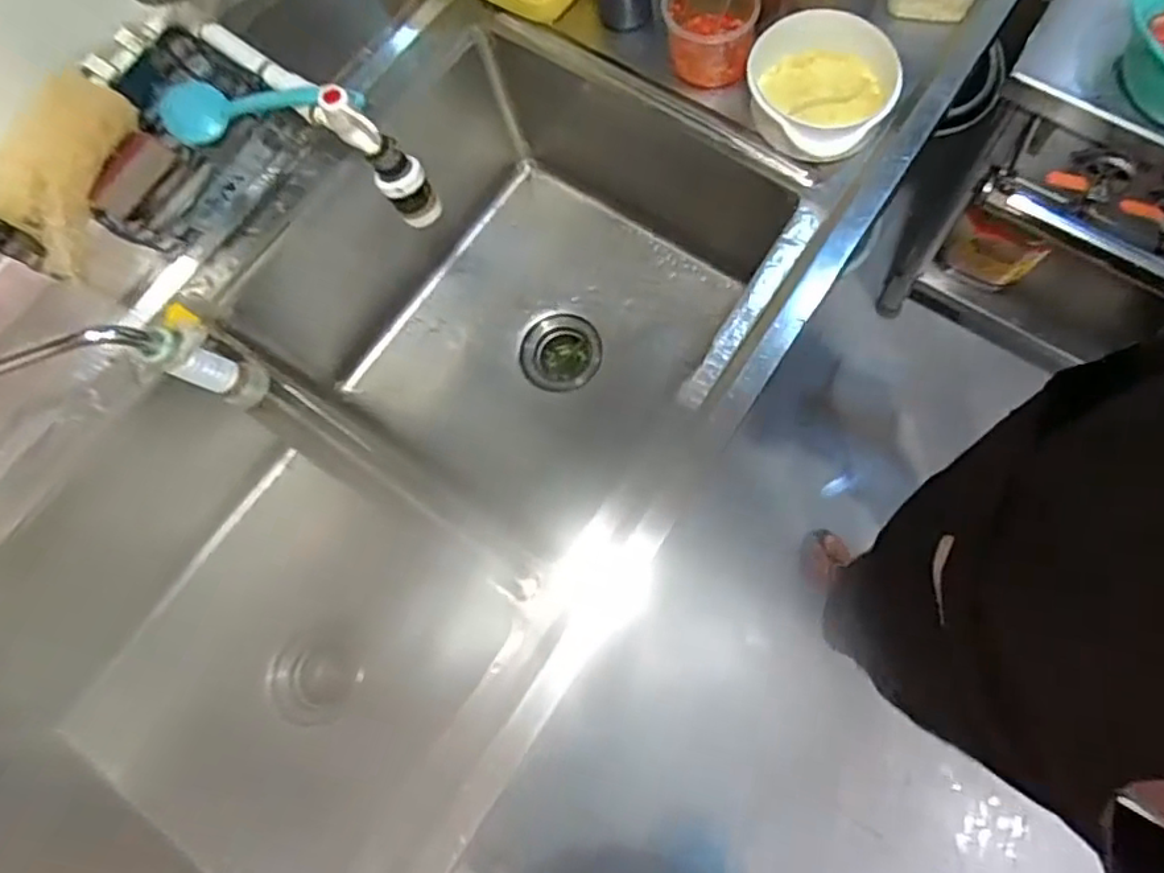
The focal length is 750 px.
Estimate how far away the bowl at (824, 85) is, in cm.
76.1
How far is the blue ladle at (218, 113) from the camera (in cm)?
66.3
